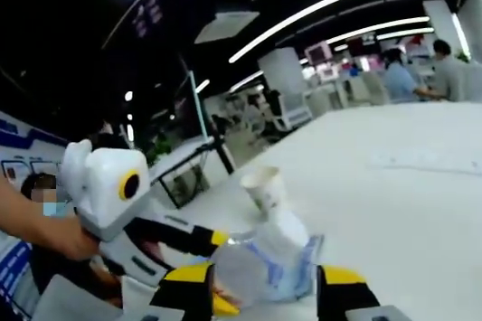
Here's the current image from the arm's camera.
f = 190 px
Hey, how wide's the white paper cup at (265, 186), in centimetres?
6.0 cm
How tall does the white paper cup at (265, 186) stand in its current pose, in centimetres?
8.1 cm
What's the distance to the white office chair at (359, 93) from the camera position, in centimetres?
412.0 cm
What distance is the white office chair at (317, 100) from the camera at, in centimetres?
324.5 cm
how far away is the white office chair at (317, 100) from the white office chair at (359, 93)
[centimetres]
187.9 cm
